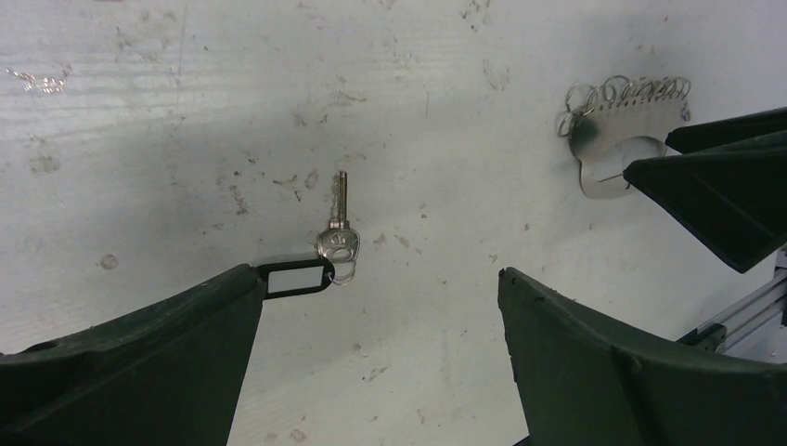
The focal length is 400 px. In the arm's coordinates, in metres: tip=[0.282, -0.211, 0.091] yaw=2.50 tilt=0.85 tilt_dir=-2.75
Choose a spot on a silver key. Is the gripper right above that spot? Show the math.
Silver key: at (340, 239)
Where the gripper would land: (307, 234)
Offset right in the image ≈ 0.018 m
Offset up in the image ≈ -0.004 m
Image right, in the arm's axes = (cos(yaw), sin(yaw)) = (cos(2.50), sin(2.50)) = (-0.801, 0.598)
Image up, in the arm's axes = (-sin(yaw), cos(yaw)) = (-0.598, -0.801)
Move = offset right · image right + offset up · image up = 0.018 · (-0.801, 0.598) + (-0.004) · (-0.598, -0.801) = (-0.012, 0.014) m
Target = tip + move = (0.282, -0.211) + (-0.012, 0.014) = (0.270, -0.197) m
Length of the move = √((-0.012)² + 0.014²) = 0.018 m
Lined up (within 0.02 m)? 0.018 < 0.02, so yes
